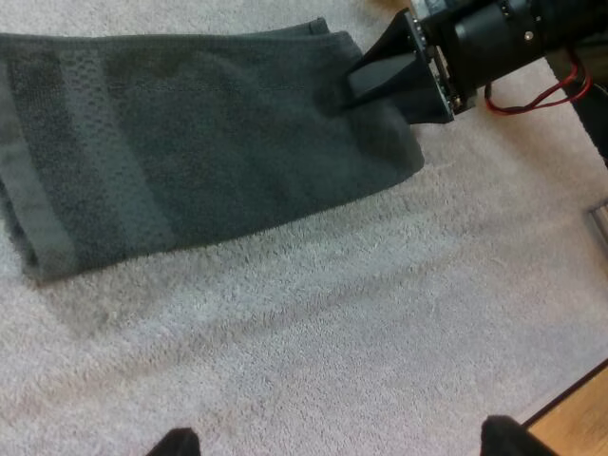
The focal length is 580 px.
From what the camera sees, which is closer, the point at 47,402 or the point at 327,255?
the point at 47,402

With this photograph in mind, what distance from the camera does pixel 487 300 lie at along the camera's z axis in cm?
40.6

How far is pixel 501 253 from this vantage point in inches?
16.97

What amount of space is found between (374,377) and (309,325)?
0.051m

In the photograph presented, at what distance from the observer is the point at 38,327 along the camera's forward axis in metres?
0.253

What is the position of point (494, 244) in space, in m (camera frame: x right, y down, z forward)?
(0.131, 0.005, 0.431)

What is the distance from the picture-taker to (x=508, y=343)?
0.402 meters

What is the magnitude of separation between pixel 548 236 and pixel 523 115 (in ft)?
0.388

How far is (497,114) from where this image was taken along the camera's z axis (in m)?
0.494

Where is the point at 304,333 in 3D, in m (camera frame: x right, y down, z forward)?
(-0.007, 0.054, 0.323)

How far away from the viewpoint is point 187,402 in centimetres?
27.5

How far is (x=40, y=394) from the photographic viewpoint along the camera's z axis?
0.801 ft

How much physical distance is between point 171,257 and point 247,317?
50mm

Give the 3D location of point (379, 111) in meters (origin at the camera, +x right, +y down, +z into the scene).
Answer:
(0.042, -0.087, 0.398)

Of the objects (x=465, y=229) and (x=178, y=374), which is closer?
(x=178, y=374)

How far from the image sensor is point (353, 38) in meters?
0.430

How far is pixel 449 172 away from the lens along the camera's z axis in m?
0.432

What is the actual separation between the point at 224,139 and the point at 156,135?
40mm

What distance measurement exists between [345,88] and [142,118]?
0.145 m

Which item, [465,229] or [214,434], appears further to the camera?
[465,229]

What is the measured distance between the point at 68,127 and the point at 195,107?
0.230 ft
